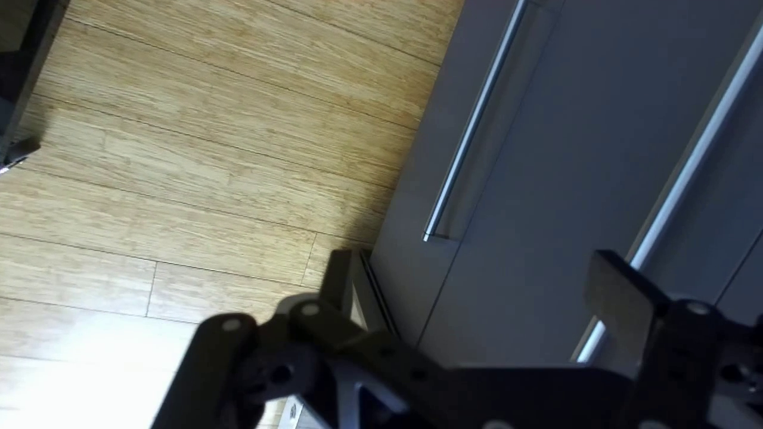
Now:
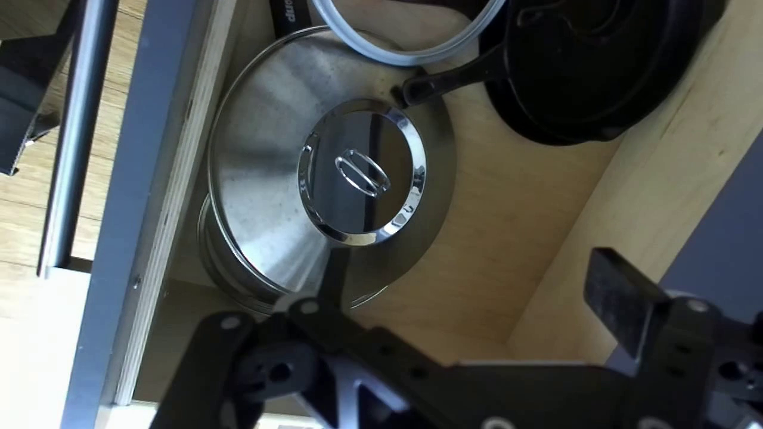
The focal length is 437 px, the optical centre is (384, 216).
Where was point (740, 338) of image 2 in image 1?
on the gripper
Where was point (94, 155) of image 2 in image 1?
[77, 180]
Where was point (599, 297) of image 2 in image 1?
on the gripper
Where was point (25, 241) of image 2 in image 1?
[12, 273]
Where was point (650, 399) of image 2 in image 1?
on the gripper
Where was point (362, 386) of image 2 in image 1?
on the gripper
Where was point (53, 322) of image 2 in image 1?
[43, 358]
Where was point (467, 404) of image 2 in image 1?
on the gripper
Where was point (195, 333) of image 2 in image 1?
on the gripper
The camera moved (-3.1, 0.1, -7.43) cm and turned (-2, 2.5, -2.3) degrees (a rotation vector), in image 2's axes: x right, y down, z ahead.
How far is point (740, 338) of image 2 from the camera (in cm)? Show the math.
In image 1: it moves with the camera, so can't triangulate
Estimated depth ≈ 11.1 cm
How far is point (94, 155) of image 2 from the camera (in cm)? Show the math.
In image 1: (77, 180)
Lens distortion: small
Without the rotation = (77, 180) rotated by (2, -2.5, 2.3) degrees = (48, 150)
Parallax in x = 48 - 94 = -46 px
Pixels from centre = 48 - 384 = -336 px
Depth = (focal length · move right - pixels from centre · move ahead) / parallax = (437 · (-3.1) - (-336) · (-7.43)) / (-46) = (-1354.7 - 2496.48) / (-46) = -3851.18 / (-46) = 83.7 cm
